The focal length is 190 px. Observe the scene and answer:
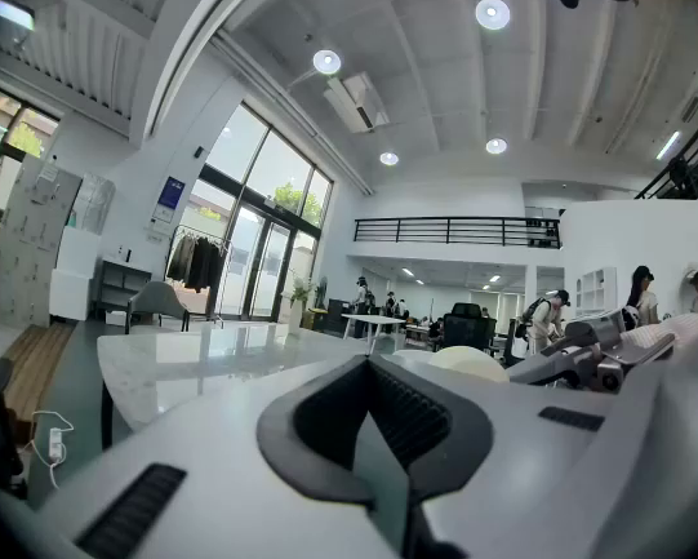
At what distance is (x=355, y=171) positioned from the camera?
5.443 metres

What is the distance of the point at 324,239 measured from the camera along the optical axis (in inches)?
220.39

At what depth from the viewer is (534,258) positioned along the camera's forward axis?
3.704 metres

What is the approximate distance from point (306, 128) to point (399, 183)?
349.9 centimetres

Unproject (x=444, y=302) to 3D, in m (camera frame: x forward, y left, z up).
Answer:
(7.233, -3.770, -0.975)

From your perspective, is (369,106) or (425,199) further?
(425,199)

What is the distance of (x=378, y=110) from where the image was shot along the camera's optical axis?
359.7cm

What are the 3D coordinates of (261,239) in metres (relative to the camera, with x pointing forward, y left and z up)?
(4.259, 2.025, 0.893)

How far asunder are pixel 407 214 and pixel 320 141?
333.1 centimetres

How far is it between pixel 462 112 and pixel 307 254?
5790mm

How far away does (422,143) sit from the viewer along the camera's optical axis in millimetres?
4952

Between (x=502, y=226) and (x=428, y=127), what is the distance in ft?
11.424

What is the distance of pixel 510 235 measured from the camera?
13.666ft

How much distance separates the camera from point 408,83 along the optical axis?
3187 mm

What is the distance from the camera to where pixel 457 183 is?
5060mm

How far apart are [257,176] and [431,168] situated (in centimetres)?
516.9

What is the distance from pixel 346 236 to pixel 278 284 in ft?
8.908

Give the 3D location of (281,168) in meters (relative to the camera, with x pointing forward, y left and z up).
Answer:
(4.378, 1.739, 2.768)

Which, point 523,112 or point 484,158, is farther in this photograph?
point 484,158

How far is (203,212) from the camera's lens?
122.66 inches

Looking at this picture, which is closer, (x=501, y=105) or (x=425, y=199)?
(x=501, y=105)
